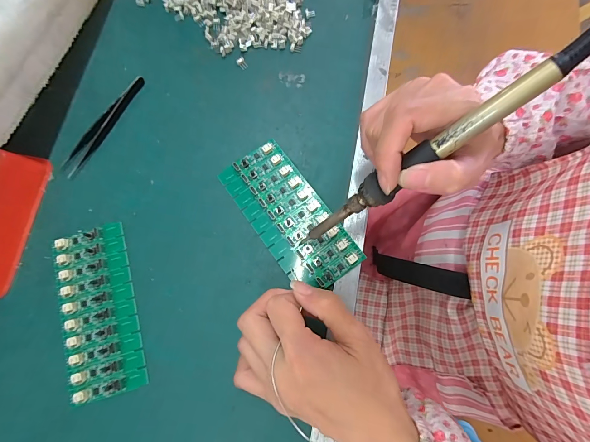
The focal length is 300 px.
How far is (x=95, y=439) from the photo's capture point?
0.763 ft

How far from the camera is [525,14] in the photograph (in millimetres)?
1260

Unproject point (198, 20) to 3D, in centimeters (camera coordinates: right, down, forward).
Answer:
(-10.1, -21.0, 31.6)

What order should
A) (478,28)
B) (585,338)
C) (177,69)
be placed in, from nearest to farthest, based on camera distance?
(585,338) < (177,69) < (478,28)

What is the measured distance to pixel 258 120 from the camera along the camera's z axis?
0.291 metres

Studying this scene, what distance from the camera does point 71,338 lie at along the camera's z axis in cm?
24.7

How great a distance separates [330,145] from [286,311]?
0.527 feet

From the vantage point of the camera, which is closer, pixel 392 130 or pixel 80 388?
pixel 392 130

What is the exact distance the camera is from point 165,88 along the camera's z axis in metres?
0.300

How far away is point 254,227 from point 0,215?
0.213 meters

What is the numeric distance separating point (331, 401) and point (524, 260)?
16.9 cm

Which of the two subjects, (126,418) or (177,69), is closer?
(126,418)

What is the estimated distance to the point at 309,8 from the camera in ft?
1.034

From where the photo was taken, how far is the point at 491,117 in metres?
0.163

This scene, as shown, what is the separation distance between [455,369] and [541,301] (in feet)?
0.543

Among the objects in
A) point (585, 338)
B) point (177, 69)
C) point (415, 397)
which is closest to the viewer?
point (585, 338)

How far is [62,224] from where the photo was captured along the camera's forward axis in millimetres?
272

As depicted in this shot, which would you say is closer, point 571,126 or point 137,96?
point 571,126

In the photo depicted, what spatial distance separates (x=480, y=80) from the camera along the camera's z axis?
25.6 cm

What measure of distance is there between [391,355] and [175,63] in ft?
1.373

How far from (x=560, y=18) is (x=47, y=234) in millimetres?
1847

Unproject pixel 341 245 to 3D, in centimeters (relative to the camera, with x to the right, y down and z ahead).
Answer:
(3.9, 2.0, 25.4)

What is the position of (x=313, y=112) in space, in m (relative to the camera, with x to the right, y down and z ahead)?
(0.018, -0.105, 0.292)
